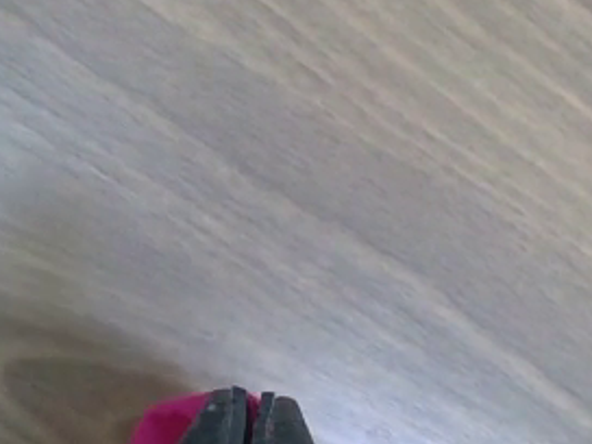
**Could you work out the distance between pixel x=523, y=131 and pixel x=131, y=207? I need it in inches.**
3.8 inches

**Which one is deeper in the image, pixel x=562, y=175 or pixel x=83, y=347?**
pixel x=562, y=175

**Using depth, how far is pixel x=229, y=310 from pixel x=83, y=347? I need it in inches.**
1.2 inches

